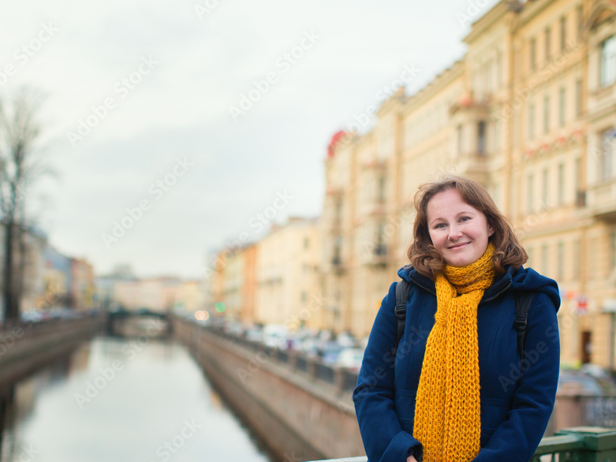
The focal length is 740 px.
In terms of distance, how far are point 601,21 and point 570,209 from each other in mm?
7531

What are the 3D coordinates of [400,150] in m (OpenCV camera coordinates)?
(6.68, -5.79, 53.14)

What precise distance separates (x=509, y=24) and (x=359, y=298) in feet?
96.9

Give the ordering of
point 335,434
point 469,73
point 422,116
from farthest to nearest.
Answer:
1. point 422,116
2. point 469,73
3. point 335,434

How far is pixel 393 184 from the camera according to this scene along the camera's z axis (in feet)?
175

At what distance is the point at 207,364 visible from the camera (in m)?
62.7

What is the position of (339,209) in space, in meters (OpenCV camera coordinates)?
(2.97, -2.04, 69.09)

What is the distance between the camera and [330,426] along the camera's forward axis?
21080mm

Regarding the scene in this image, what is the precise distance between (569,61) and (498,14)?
281 inches

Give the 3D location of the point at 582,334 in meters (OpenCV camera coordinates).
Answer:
(10.67, 4.03, 28.42)

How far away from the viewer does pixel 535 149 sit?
32817 mm

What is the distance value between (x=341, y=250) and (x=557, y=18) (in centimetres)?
3831

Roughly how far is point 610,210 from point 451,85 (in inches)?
796

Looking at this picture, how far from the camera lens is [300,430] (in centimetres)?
2547

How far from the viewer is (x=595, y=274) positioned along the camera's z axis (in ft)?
91.3

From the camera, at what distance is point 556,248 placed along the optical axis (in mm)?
31028

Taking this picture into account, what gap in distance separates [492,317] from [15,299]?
45.7 metres

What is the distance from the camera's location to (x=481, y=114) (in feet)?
123

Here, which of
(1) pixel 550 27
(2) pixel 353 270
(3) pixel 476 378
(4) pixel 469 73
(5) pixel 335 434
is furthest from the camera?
(2) pixel 353 270

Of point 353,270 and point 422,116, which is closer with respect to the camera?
point 422,116

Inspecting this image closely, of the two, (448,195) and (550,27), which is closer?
(448,195)

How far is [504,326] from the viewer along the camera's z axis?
9.14 feet

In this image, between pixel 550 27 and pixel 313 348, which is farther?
pixel 313 348
